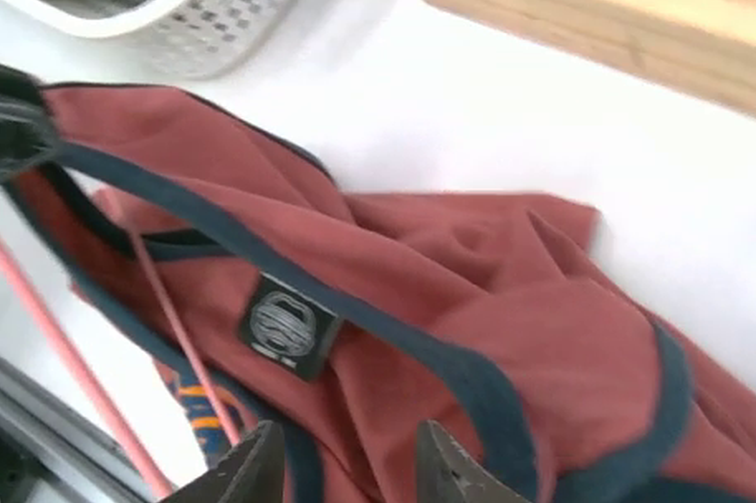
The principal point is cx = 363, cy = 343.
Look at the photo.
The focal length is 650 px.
Prompt: Suppose the camera sits at the origin with axes x right, y down, z forward. Where, in inches, is the black size label?
Response: (-1.2, -0.3, 10.2)

